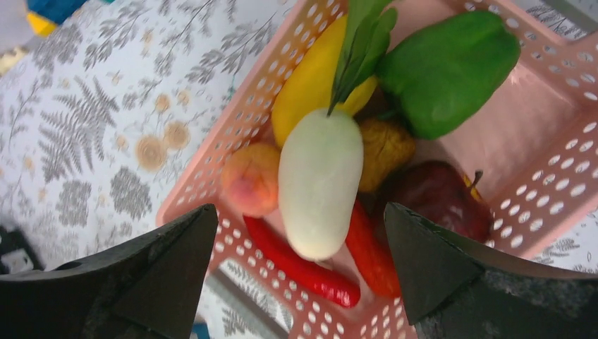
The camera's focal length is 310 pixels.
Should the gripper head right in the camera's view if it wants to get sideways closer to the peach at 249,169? no
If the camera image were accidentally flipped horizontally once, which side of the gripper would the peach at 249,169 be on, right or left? right
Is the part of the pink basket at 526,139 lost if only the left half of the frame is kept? yes
